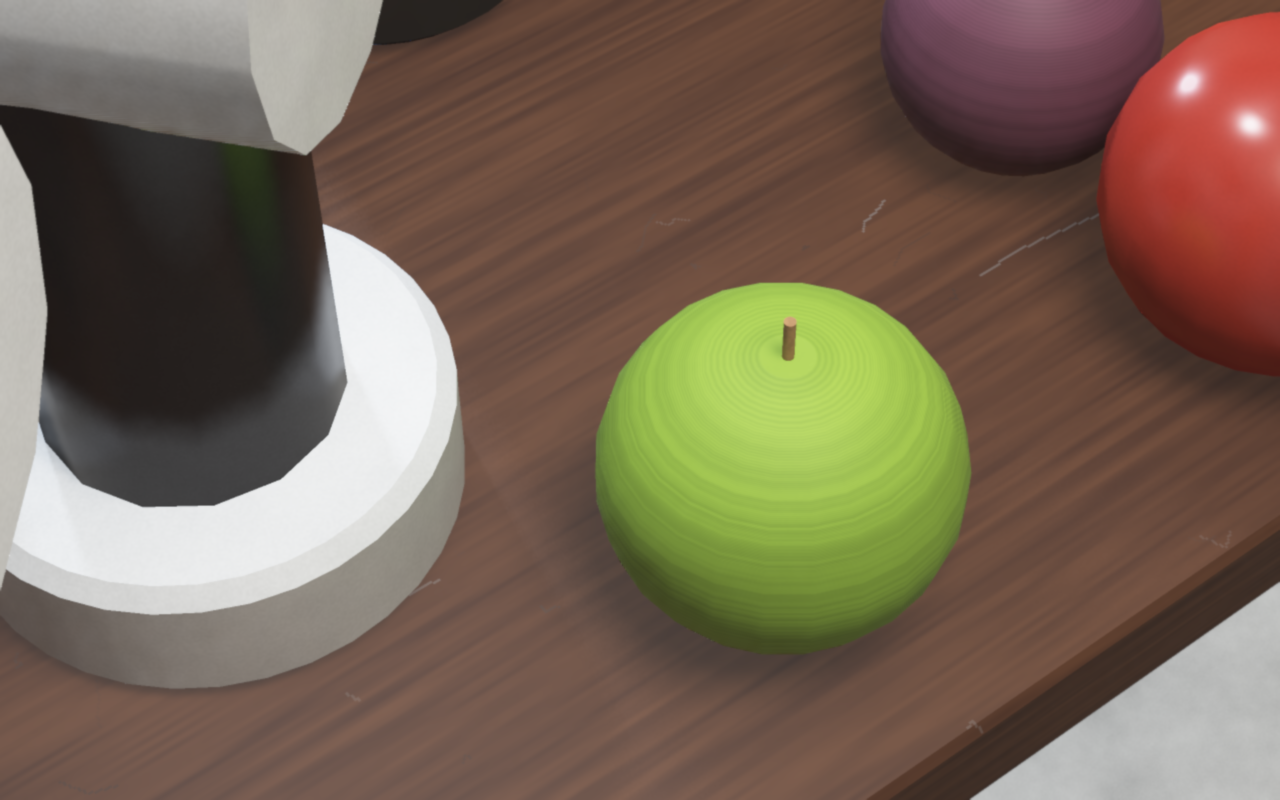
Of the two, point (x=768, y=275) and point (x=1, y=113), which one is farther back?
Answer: point (x=768, y=275)
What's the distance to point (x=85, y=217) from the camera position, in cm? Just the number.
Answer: 43.2
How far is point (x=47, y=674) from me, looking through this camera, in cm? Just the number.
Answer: 51.4
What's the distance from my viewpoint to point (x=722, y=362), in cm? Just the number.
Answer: 47.6
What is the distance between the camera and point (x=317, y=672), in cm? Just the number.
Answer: 51.4
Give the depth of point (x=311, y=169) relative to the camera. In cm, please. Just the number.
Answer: 46.7
